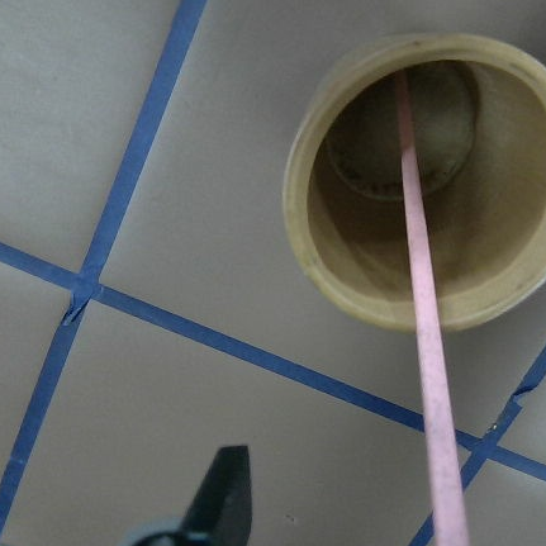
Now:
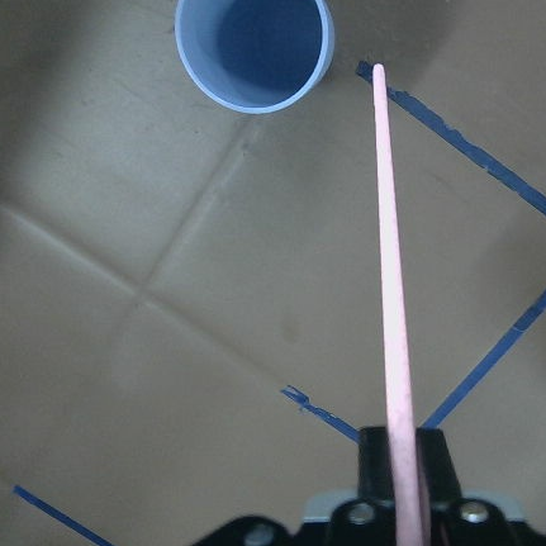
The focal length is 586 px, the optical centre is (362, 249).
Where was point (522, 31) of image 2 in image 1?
out of view
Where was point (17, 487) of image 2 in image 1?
out of view
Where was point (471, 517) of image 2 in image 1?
on the gripper
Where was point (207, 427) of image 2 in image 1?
out of view
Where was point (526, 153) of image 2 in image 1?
out of view
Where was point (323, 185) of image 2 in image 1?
out of view
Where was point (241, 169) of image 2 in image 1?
out of view
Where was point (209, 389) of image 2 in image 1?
out of view
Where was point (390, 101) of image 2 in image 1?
out of view
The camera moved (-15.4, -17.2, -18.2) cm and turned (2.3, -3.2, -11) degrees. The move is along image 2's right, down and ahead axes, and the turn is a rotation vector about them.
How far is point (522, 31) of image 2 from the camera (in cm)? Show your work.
In image 1: out of view, so can't triangulate
Estimated depth ≈ 37.9 cm
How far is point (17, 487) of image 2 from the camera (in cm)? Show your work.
In image 1: out of view, so can't triangulate
Estimated depth ≈ 53.1 cm
